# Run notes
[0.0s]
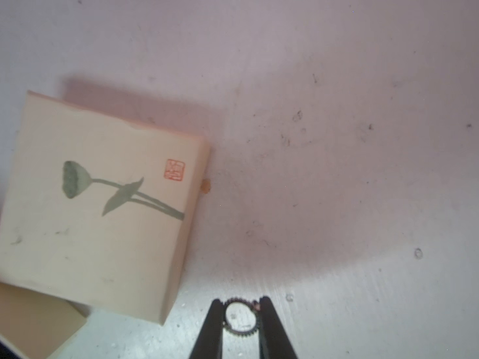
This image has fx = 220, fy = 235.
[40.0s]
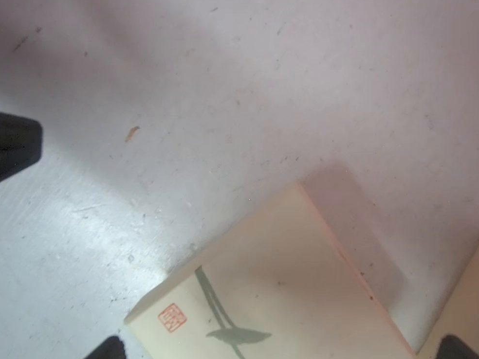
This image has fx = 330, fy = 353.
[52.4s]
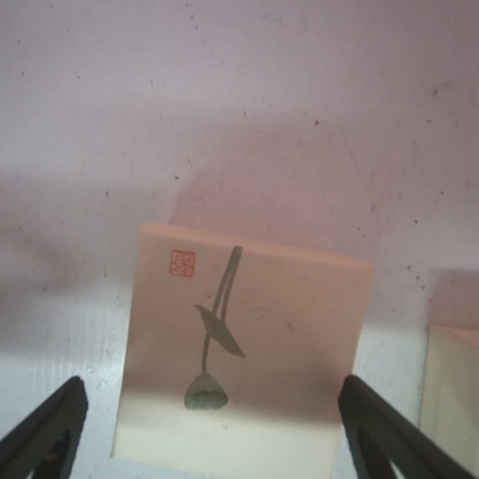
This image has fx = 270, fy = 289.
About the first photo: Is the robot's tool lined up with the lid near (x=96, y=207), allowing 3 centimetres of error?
No
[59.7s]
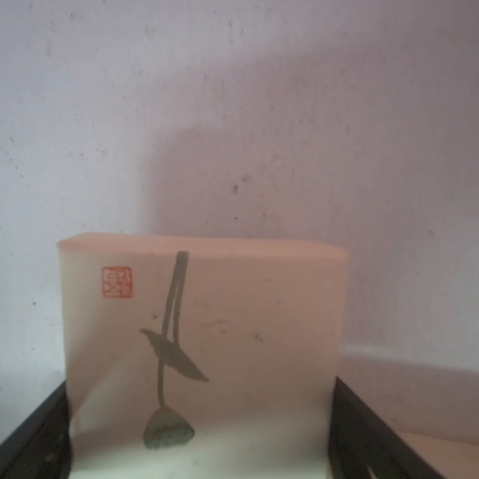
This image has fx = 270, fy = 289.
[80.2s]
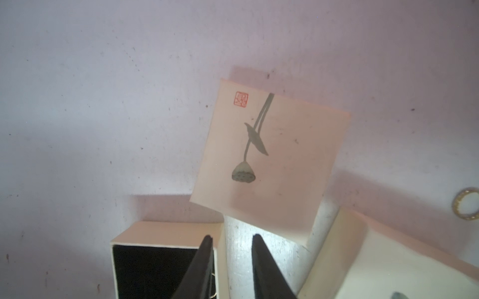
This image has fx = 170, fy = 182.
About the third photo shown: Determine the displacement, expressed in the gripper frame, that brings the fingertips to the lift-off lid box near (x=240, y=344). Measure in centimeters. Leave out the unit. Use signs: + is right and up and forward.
(0.9, 1.2, 0.9)
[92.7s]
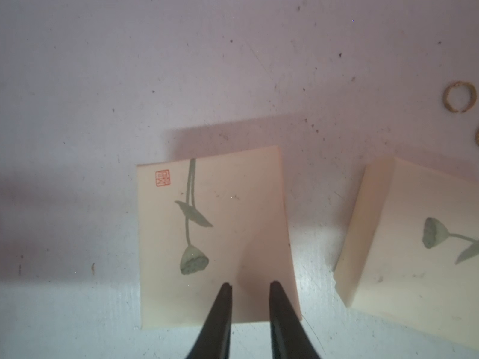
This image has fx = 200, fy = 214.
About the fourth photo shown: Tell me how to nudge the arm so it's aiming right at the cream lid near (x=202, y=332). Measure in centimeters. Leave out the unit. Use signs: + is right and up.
(0.0, 3.5)
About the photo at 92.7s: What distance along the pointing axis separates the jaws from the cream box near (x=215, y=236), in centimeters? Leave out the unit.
2.5
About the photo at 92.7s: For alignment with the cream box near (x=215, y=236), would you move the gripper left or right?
left
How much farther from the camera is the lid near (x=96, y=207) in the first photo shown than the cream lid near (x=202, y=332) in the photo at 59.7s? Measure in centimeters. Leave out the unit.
3.3
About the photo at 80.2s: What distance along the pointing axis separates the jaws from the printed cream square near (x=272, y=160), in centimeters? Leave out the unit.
3.6
